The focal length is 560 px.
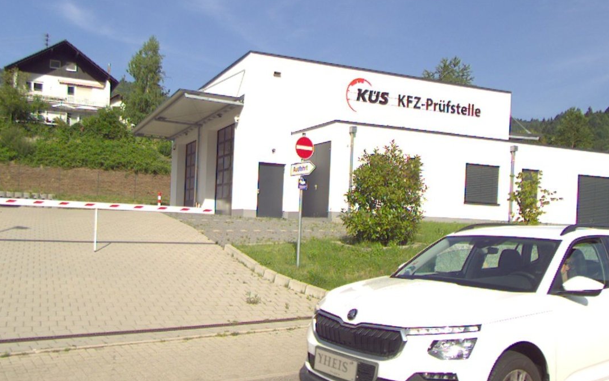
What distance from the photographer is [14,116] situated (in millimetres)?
48693

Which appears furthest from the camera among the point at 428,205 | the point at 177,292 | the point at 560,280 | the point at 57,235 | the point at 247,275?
the point at 428,205

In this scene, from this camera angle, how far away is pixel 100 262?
385 inches

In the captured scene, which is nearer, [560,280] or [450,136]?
[560,280]

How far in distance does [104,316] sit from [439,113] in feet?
70.7

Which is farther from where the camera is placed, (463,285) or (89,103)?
(89,103)

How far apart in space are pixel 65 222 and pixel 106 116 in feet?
136

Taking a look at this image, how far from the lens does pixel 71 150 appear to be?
4853cm

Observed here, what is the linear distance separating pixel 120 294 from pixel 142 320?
46.5 inches

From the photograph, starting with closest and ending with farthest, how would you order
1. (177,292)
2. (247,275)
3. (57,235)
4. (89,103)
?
(177,292) → (247,275) → (57,235) → (89,103)

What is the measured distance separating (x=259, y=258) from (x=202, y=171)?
16.7 m

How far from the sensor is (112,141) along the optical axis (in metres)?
52.0

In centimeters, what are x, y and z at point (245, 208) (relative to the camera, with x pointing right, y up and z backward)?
(-237, -66, -2186)

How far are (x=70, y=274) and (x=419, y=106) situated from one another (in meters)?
19.7

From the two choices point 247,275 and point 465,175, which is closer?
point 247,275

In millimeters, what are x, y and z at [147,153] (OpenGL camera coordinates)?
(-15358, 3459, -53250)

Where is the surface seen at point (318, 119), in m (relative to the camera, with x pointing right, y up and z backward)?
(0.51, 2.79, -23.35)

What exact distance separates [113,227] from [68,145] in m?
39.1

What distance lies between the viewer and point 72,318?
267 inches

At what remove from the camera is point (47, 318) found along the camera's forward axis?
6.67 metres

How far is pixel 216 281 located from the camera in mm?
9498

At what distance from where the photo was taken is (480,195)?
890 inches

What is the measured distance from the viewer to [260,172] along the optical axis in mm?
22356
